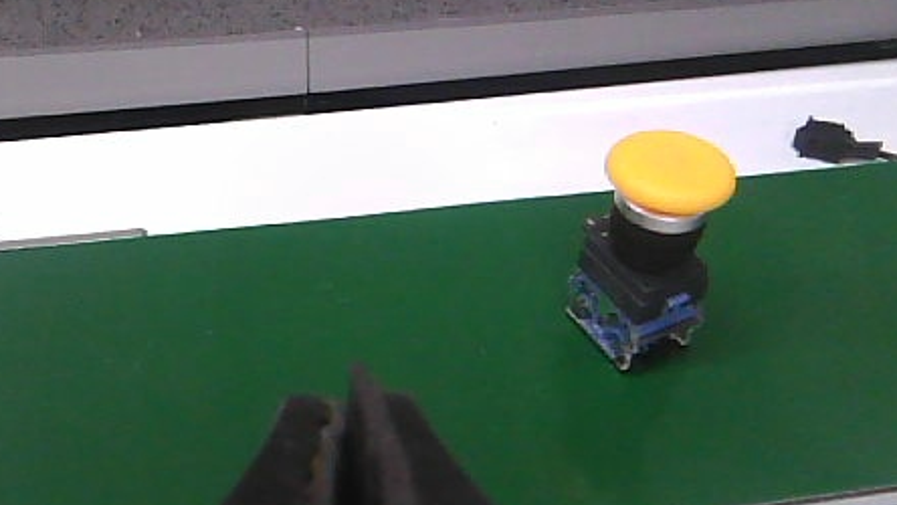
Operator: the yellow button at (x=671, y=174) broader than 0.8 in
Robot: Yes.
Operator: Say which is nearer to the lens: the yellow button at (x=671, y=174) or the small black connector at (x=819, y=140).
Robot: It looks like the yellow button is nearer.
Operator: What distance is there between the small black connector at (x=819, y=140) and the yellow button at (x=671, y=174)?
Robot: That's roughly 279 mm.
